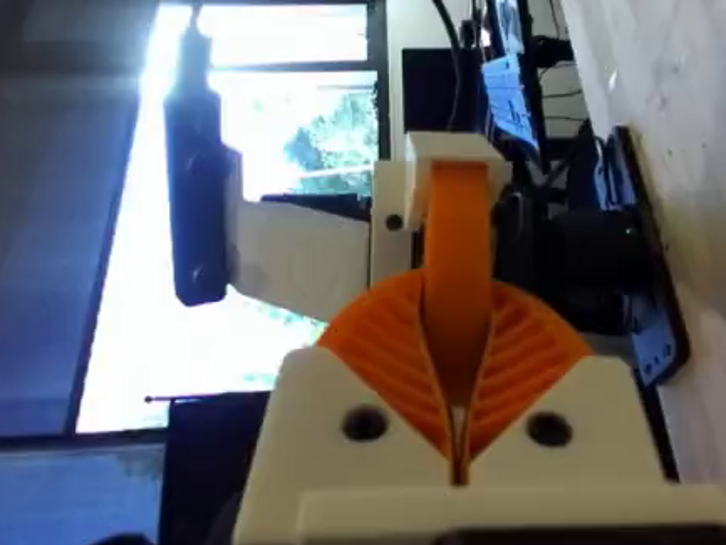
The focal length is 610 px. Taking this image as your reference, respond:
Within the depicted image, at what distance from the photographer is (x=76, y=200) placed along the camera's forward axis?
205.6cm

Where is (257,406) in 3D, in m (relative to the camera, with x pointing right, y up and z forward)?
(-0.242, -0.313, 1.488)

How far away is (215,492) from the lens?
147.2 cm

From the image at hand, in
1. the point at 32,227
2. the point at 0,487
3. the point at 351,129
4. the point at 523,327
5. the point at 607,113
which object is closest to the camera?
the point at 523,327

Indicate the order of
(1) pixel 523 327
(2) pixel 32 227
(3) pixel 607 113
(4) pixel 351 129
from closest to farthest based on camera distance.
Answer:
(1) pixel 523 327 → (3) pixel 607 113 → (2) pixel 32 227 → (4) pixel 351 129

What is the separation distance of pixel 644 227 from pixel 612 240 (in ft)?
0.075

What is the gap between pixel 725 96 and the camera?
301 millimetres

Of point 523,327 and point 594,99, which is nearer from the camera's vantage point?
point 523,327

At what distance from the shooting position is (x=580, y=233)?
402mm

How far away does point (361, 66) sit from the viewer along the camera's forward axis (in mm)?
2333

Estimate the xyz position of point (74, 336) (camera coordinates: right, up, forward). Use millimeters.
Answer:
(-827, -183, 1902)

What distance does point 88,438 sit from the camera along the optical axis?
178.7cm

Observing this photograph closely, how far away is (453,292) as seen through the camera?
0.152 metres

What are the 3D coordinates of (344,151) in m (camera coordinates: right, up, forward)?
(-0.065, 0.452, 2.300)

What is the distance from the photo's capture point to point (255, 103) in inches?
93.21

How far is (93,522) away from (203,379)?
0.444 meters

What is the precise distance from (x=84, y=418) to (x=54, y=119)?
0.993 metres

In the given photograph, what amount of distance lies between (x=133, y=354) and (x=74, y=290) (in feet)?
0.859

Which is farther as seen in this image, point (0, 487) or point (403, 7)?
point (403, 7)

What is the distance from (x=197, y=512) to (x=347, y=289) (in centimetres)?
132.8

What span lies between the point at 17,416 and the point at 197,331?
0.509m

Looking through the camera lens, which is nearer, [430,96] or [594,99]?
[594,99]

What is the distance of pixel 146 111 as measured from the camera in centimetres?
215.5
